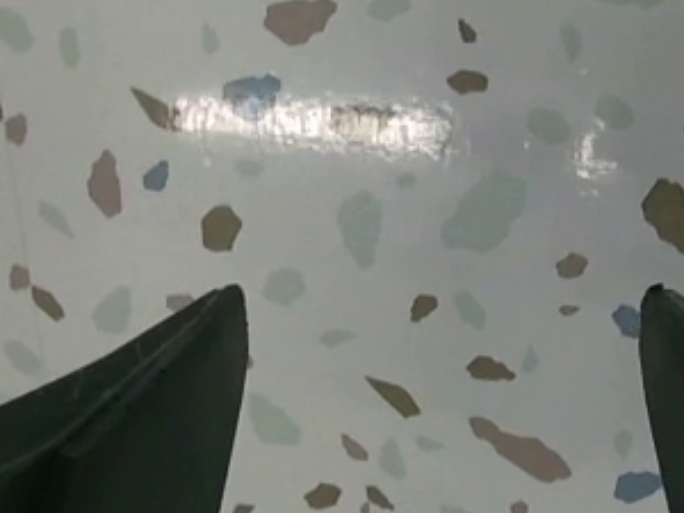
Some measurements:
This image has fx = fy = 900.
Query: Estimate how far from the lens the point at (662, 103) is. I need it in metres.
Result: 0.200 m
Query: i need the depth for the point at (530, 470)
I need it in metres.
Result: 0.253 m
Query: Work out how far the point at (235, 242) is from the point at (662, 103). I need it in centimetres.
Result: 12.6 cm
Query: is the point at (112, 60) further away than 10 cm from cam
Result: Yep
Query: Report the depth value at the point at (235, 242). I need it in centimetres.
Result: 26.4 cm
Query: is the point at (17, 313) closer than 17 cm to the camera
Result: Nope
